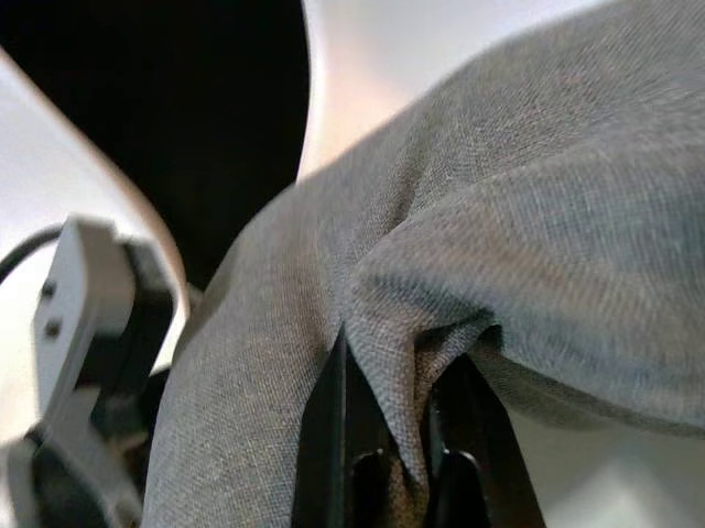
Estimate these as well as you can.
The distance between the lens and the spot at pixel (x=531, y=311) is 7 cm.
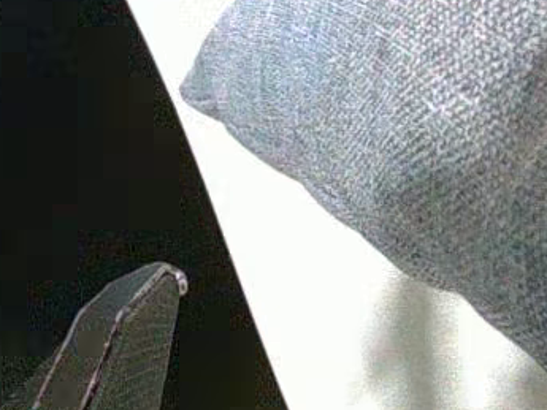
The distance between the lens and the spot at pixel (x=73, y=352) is 9 cm.
